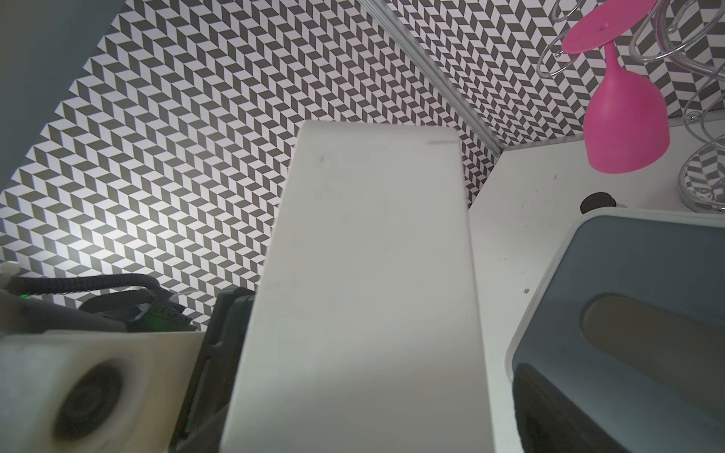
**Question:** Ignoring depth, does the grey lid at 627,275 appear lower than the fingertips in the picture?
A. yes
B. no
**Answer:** B. no

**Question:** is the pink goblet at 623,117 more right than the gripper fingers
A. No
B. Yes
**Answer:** B. Yes

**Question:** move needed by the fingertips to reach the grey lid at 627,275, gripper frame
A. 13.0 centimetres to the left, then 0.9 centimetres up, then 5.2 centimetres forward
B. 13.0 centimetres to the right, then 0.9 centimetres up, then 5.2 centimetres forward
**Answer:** B. 13.0 centimetres to the right, then 0.9 centimetres up, then 5.2 centimetres forward

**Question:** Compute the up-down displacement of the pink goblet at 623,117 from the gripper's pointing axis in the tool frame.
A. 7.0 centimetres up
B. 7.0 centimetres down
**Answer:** A. 7.0 centimetres up

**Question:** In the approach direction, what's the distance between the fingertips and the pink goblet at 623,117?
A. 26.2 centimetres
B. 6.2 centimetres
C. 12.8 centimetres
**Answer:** A. 26.2 centimetres

